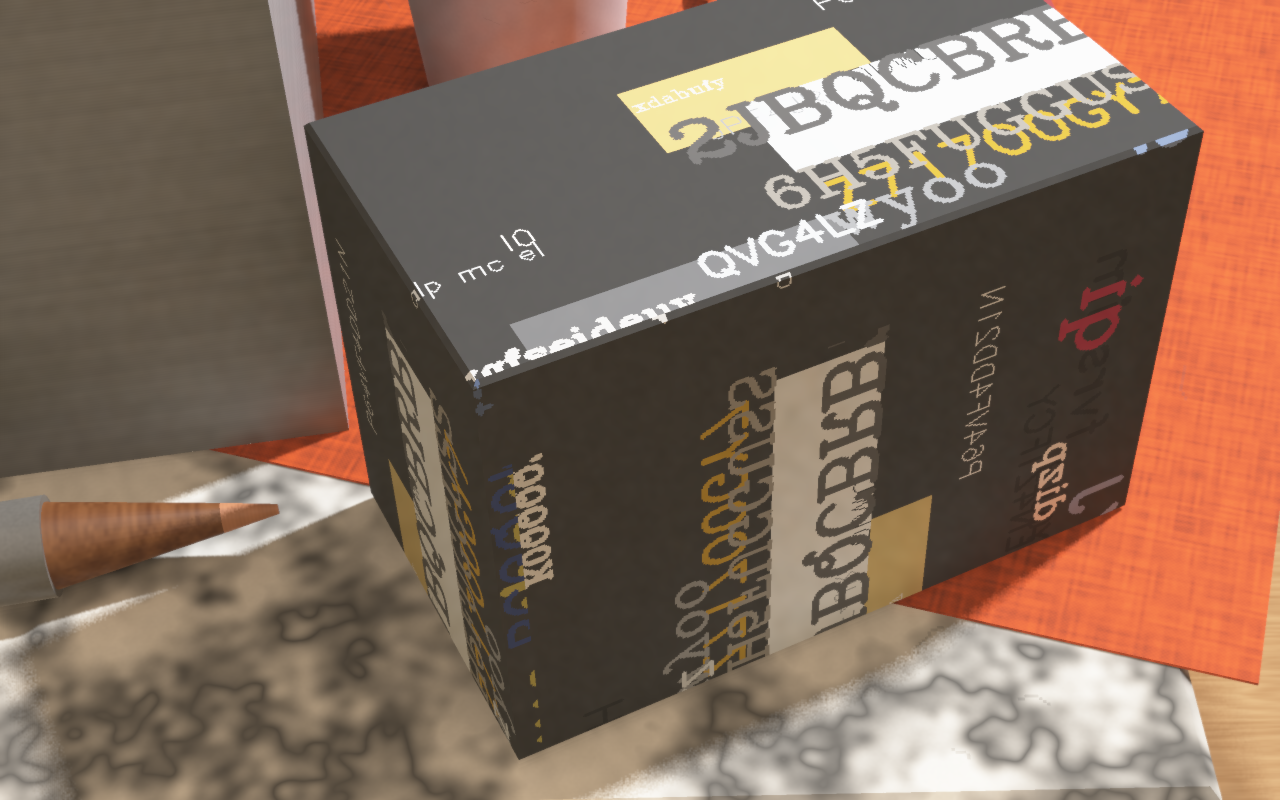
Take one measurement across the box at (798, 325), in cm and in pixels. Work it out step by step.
Physical size ≈ 14.5 cm
Edges: (364, 456), (1187, 209)
Size in pixels = √((1187 - 364)² + (456 - 209)²) = 859 px
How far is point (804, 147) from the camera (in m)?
0.289
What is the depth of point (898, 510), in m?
0.316
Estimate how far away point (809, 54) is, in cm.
30.7
